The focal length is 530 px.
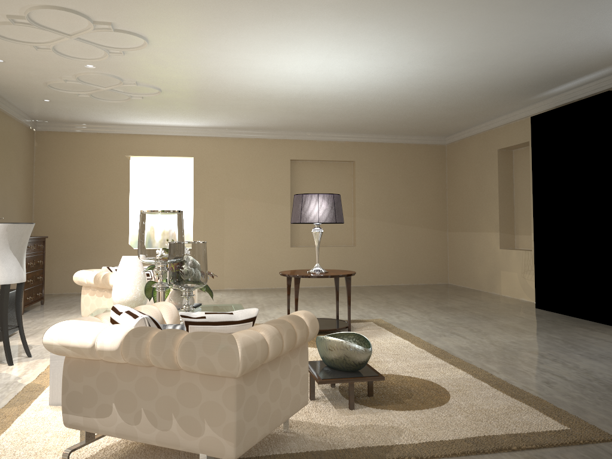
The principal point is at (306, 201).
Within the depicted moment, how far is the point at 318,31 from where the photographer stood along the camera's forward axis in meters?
3.98

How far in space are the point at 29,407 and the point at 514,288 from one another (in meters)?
5.73

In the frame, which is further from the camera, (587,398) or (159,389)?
(587,398)

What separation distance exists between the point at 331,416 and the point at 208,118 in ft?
17.4

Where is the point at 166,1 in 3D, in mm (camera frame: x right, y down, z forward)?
(-909, -1300, 3447)

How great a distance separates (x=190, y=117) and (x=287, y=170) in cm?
173

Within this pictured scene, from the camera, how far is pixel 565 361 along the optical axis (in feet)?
11.5

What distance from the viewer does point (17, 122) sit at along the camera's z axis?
667 centimetres

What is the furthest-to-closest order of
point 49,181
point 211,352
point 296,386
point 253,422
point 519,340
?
point 49,181
point 519,340
point 296,386
point 253,422
point 211,352

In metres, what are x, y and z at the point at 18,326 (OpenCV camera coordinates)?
(-1.99, 0.87, 3.67)

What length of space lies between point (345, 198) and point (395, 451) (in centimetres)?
636

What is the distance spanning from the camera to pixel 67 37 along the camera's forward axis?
4.03 m

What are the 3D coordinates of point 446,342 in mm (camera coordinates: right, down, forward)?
(1095, 1102, 4119)

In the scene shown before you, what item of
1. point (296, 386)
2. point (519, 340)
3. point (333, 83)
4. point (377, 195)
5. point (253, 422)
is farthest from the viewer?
point (377, 195)

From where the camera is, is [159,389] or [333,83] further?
[333,83]

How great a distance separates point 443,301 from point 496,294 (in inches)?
41.7

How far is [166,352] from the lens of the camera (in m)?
1.72

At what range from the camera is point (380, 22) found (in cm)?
380

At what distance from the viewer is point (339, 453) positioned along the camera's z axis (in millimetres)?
2067

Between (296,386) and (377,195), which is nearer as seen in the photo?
(296,386)

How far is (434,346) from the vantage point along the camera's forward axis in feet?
12.8

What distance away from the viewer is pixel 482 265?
24.6 feet

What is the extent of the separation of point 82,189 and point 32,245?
1725 millimetres
